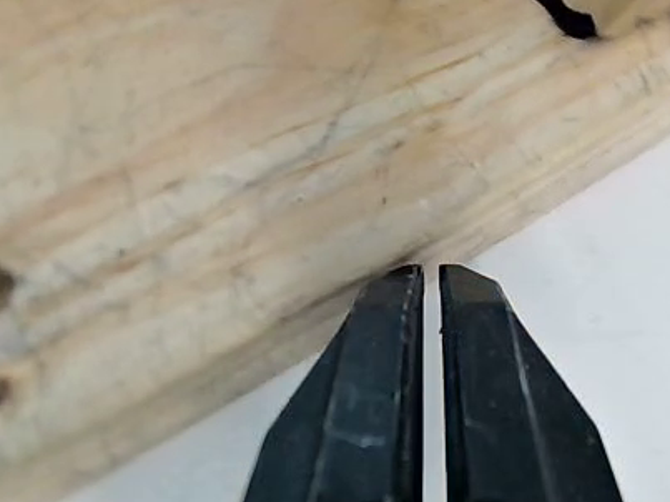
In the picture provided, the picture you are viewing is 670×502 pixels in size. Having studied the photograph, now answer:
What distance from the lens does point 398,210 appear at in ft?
0.30

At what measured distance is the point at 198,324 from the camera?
3.39 inches

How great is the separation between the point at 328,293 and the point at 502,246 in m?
0.04

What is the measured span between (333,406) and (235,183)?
0.05 meters

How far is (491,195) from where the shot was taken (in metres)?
0.10

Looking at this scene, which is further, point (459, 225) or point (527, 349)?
point (459, 225)

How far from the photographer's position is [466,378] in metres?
0.06

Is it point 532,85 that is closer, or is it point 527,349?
point 527,349

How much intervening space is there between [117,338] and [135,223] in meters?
0.02

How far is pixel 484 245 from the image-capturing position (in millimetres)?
107

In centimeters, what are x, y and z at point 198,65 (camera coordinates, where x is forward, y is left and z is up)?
(10.1, 2.5, 3.4)

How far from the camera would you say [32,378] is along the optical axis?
0.09 m

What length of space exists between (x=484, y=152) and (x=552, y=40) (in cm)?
3.0

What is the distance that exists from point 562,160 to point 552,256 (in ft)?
0.08

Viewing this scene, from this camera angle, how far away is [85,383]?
8.6 centimetres

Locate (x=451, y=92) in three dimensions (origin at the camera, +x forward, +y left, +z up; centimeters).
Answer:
(9.8, -2.3, 3.1)

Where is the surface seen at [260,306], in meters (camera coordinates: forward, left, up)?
(0.087, 0.012, -0.009)

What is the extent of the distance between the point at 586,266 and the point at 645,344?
22mm

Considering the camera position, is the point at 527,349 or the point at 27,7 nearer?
the point at 527,349

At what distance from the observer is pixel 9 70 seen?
0.10 m

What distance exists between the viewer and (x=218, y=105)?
0.323 ft
